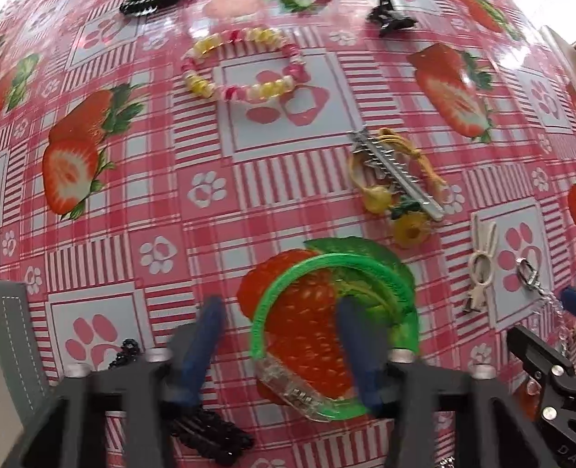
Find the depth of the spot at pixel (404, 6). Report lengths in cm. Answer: About 16.5 centimetres.
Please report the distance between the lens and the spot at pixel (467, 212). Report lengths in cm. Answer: About 13.6 centimetres.
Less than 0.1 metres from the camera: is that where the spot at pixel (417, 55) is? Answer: No.
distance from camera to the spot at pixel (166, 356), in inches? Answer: About 2.8 inches.
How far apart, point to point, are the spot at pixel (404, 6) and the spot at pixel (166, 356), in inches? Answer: About 11.0 inches.
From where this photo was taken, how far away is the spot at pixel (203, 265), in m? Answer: About 0.127 metres.
